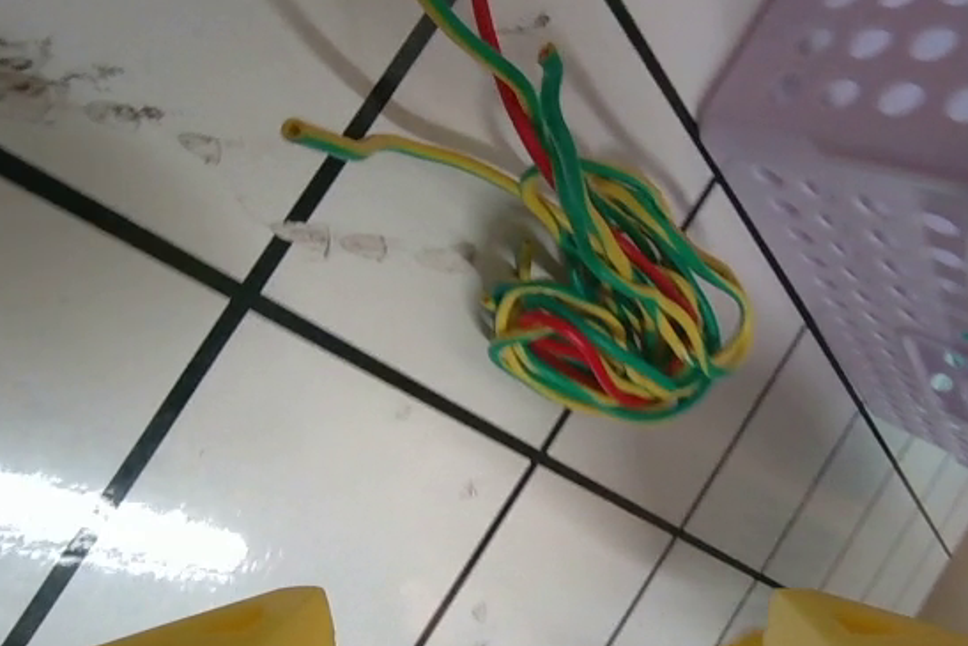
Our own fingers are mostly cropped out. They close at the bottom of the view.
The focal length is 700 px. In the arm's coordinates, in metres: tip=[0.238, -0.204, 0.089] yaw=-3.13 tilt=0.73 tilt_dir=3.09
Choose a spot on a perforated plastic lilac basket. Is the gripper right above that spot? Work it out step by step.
Perforated plastic lilac basket: at (905, 117)
Where the gripper would land: (294, 395)
Offset right in the image ≈ 0.118 m
Offset up in the image ≈ 0.051 m
Image right, in the arm's axes = (cos(yaw), sin(yaw)) = (cos(-3.13), sin(-3.13)) = (-1.000, -0.012)
Image up, in the arm's axes = (-sin(yaw), cos(yaw)) = (0.012, -1.000)
Move = offset right × image right + offset up × image up = 0.118 × (-1.000, -0.012) + 0.051 × (0.012, -1.000) = (-0.117, -0.052) m
New position = tip + move = (0.238, -0.204) + (-0.117, -0.052) = (0.121, -0.256) m
Distance to move = √((-0.117)² + (-0.052)²) = 0.128 m
Lined up (within 0.02 m)? 0.128 ≥ 0.02, so no
